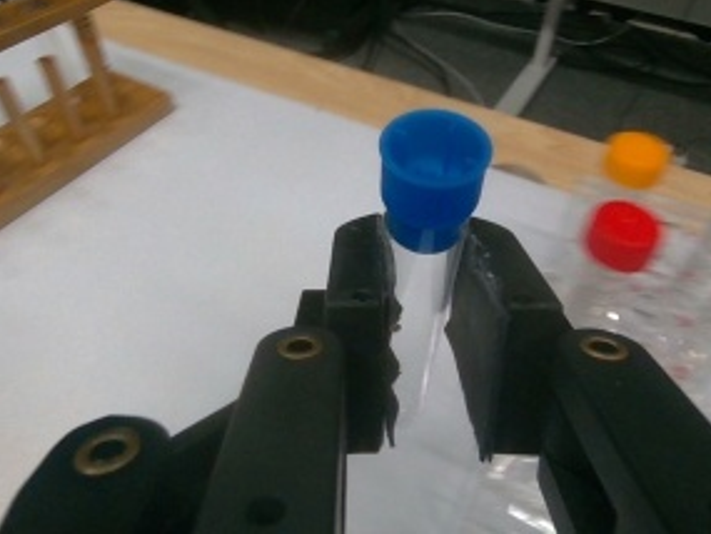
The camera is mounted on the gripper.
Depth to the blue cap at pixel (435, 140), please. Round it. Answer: 3 inches
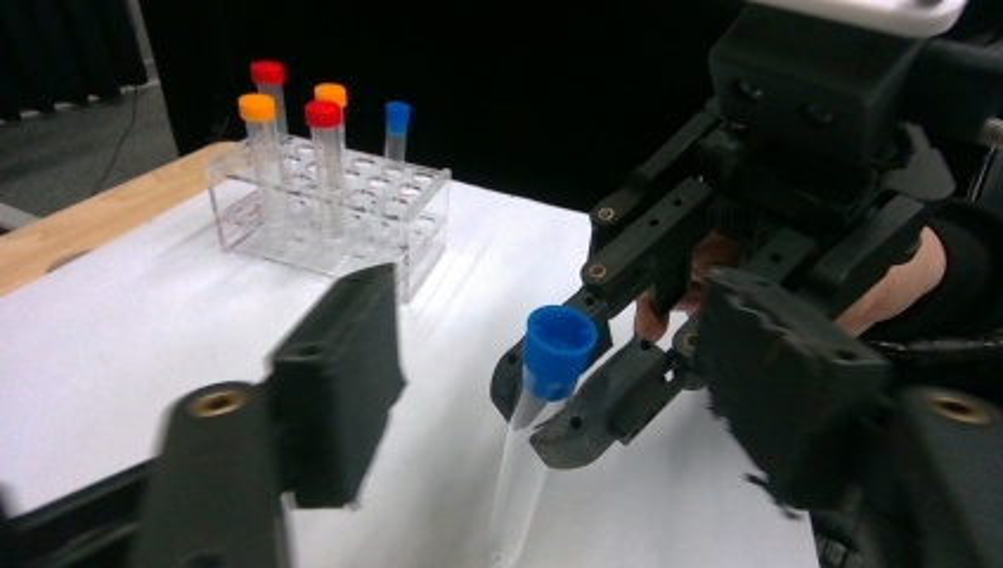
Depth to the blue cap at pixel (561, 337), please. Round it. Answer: 5 inches
